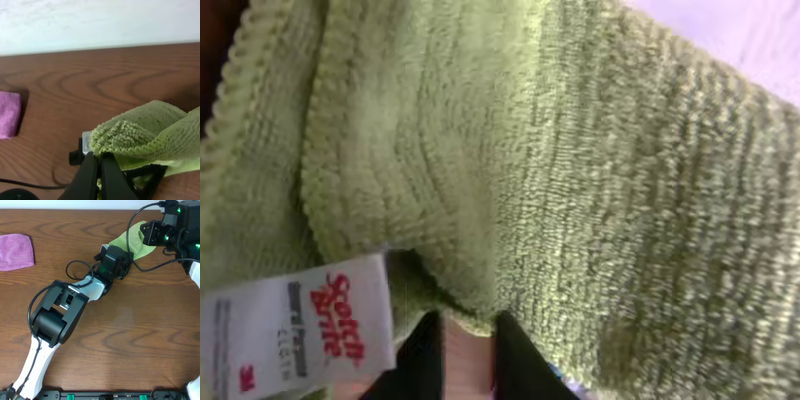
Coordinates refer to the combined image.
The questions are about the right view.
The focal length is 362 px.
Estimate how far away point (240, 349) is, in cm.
6.4
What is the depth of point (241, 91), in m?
0.064
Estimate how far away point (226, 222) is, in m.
0.065
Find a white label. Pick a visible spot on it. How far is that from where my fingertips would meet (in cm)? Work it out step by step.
Where the fingertips would meet: pixel (457, 328), depth ~ 9.5 cm
White label: pixel (298, 327), depth ~ 6.6 cm
Ahead = object depth - fingertip depth = 6.6 - 9.5 = -2.9 cm
Right of the fingertips ~ -2.9 cm
Down from the fingertips ~ -1.1 cm
Distance = sqrt(ahead**2 + right**2 + down**2) = sqrt((-2.9)**2 + (-2.9)**2 + (-1.1)**2) = 4.2 cm
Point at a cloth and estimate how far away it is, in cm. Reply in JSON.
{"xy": [548, 146], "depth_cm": 10.6}
